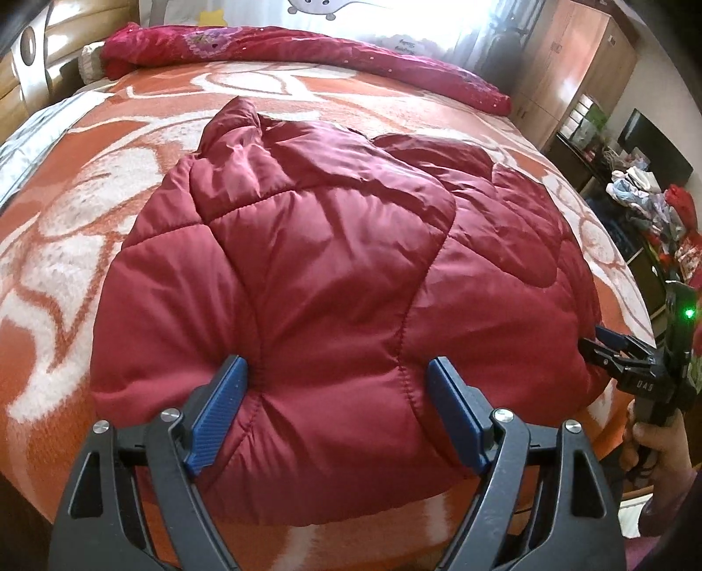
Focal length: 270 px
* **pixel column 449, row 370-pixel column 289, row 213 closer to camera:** pixel column 449, row 370
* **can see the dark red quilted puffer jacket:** yes
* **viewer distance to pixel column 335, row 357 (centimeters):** 11
